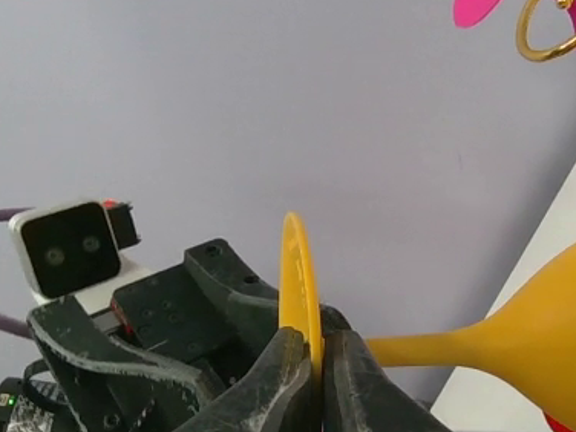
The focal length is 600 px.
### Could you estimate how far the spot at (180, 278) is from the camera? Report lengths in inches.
11.3 in.

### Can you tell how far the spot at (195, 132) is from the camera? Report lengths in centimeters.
62.1 cm.

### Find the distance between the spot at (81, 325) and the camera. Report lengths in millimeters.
245 mm.

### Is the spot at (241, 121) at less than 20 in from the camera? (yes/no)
No.

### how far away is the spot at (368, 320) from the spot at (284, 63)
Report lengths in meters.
0.310 m.

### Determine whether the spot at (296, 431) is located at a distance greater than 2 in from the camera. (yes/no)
Yes.

